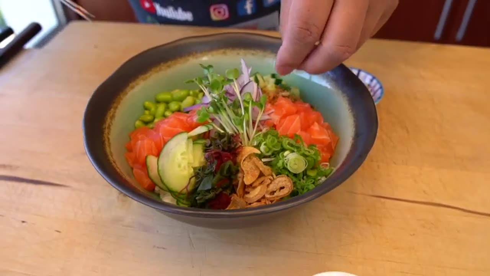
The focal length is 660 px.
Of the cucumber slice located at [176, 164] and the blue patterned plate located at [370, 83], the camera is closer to the cucumber slice.
